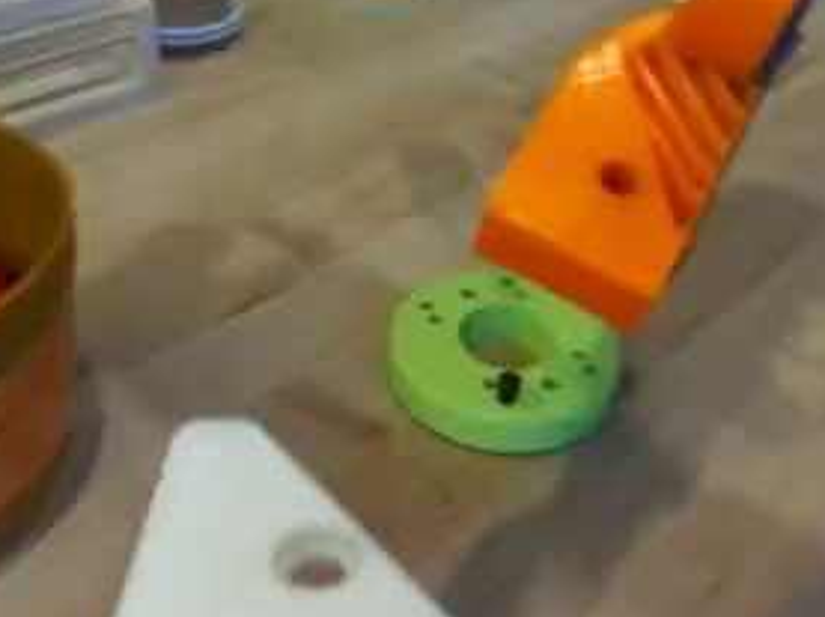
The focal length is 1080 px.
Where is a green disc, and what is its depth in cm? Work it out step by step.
Pixel: (507, 365)
Opposite edges: (394, 312), (604, 417)
Size in pixels = √((604 − 394)² + (417 − 312)²) = 235 px
Actual size ≈ 8.9 cm
Distance = focal length × actual size / size in pixels = 1080 × 8.9 / 235 = 40.9 cm
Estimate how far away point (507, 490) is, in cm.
37.7
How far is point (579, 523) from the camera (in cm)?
36.8
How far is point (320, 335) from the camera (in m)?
0.431
